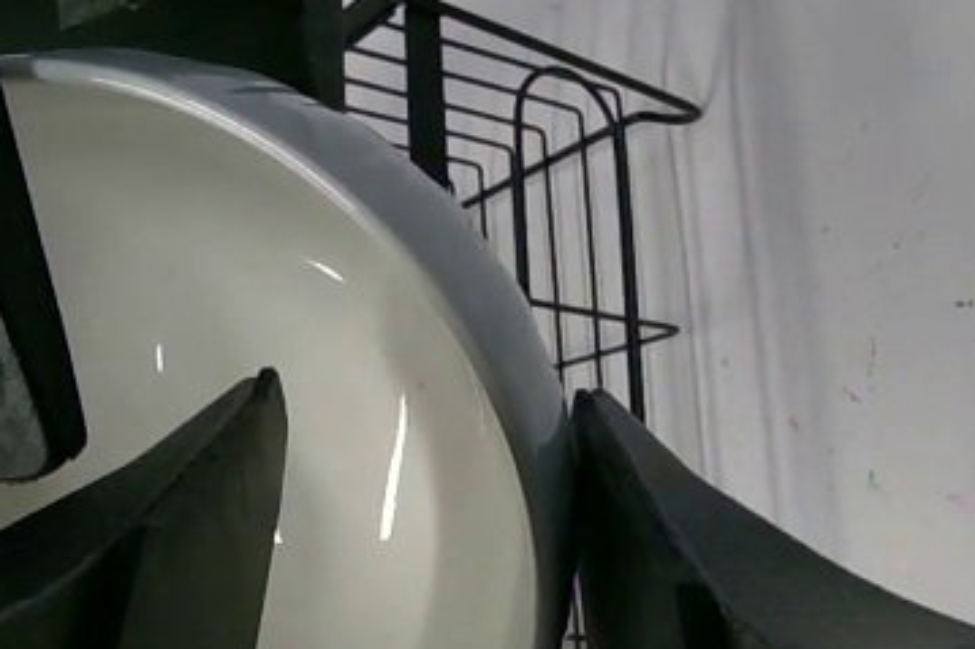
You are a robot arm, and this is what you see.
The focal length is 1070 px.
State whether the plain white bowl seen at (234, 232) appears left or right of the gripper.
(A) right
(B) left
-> B
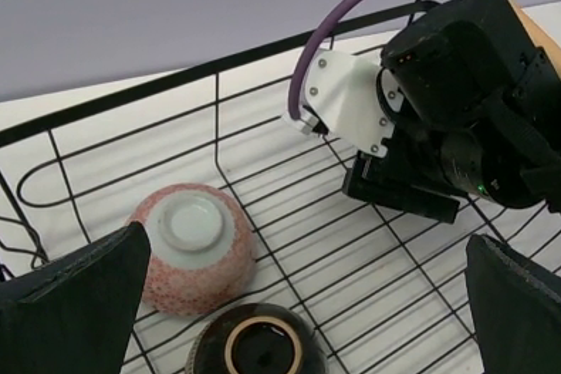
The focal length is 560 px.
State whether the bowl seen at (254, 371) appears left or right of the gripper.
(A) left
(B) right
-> A
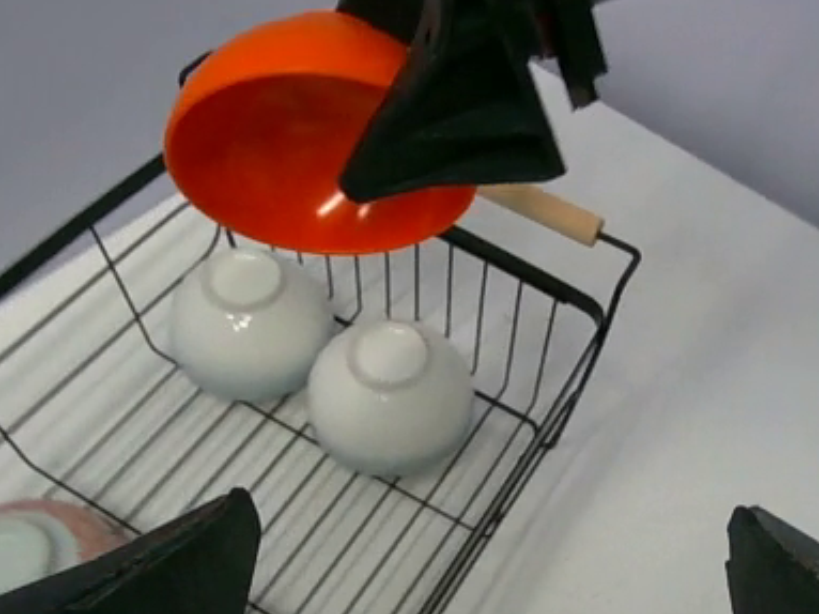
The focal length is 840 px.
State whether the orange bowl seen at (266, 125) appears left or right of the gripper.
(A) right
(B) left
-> B
